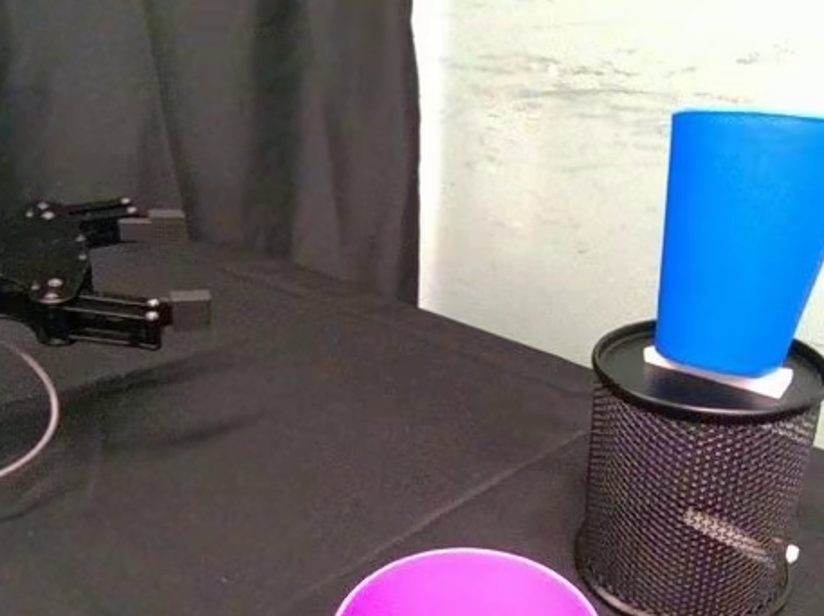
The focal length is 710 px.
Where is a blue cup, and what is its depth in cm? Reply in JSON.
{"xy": [761, 182], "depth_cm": 21.3}
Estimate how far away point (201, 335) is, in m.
0.563
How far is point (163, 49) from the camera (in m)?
0.733
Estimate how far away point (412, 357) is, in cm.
52.3
